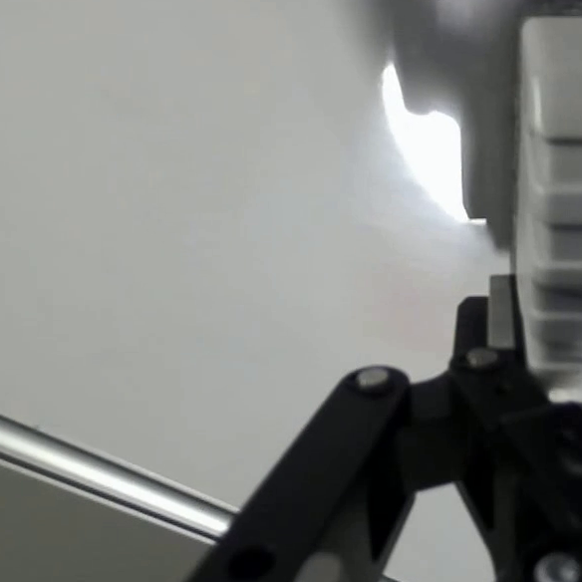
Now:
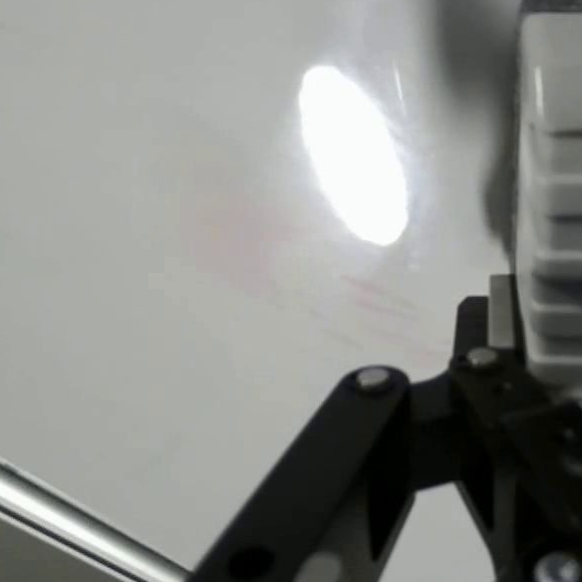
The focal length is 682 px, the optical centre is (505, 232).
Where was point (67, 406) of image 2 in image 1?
[265, 458]
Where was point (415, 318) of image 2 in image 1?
hidden
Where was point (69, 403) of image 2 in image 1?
[267, 456]
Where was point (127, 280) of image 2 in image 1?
[306, 353]
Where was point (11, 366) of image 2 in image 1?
[217, 432]
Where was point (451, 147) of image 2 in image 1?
hidden
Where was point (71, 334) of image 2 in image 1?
[263, 402]
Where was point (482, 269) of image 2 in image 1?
out of view
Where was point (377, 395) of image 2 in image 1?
on the gripper
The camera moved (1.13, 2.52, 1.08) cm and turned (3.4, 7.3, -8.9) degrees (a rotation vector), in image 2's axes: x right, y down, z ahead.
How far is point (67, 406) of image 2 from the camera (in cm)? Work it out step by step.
Same point in image 1: (265, 458)
Lens distortion: small
With the camera's turn undone = (265, 458) rotated by (-3.4, -7.3, 8.9) degrees = (117, 468)
Shift in y = 468 - 406 = 62 px
Pixels from centre = 468 - 232 = 236 px
Depth = (focal length * move down - pixels from centre * move ahead) / shift = (682 * 2.52 - 236 * 1.08) / 62 = (1718.64 - 254.88) / 62 = 1463.76 / 62 = 23.6 cm
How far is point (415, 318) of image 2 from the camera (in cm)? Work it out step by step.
Same point in image 1: hidden, so can't triangulate
Estimated depth ~ 20.2 cm
